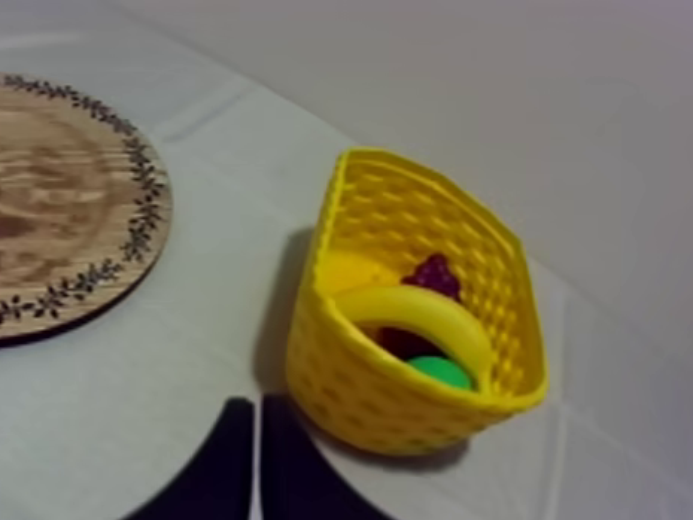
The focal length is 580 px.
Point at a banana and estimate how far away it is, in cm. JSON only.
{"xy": [407, 307], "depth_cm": 39.8}
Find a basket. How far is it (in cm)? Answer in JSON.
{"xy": [401, 216], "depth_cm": 49.0}
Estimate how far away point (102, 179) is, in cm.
45.4
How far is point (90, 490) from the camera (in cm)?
29.4
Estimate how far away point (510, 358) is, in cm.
40.3
